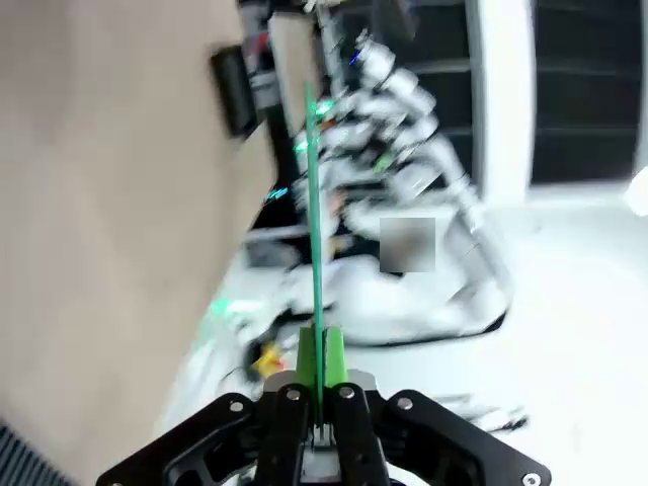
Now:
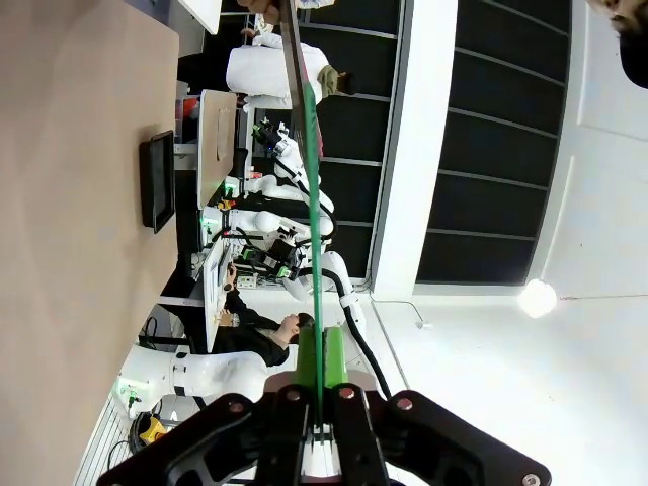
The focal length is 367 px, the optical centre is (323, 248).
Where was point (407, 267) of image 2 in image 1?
[516, 172]
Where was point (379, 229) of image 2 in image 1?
[479, 136]
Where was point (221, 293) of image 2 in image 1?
[329, 217]
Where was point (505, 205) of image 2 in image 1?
[603, 97]
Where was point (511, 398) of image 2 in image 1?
[631, 302]
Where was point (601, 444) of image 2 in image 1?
out of view
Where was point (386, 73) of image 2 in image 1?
out of view
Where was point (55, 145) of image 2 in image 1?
[115, 59]
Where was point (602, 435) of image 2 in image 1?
out of view
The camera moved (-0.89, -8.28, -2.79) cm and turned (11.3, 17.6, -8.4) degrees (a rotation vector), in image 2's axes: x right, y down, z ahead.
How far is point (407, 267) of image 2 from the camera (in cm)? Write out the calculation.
Same point in image 1: (516, 172)
Lens distortion: too large to triangulate
Depth ≈ 523.6 cm
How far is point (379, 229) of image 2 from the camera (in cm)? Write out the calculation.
Same point in image 1: (479, 136)
Lens distortion: too large to triangulate
Depth ≈ 509.2 cm
